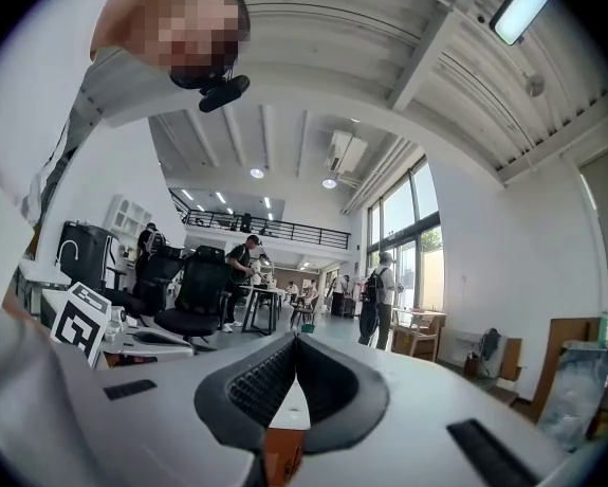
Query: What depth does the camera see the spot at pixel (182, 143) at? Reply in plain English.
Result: From the lens, the spot at pixel (182, 143) is about 5.79 m away.
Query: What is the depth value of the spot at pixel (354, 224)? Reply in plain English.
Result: The distance from the camera to the spot at pixel (354, 224) is 7.23 m.
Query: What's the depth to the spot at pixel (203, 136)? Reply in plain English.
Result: The estimated depth of the spot at pixel (203, 136) from the camera is 5.51 m.
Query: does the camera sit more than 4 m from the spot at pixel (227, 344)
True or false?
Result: false
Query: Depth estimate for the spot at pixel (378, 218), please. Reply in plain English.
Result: The spot at pixel (378, 218) is at a depth of 6.03 m.
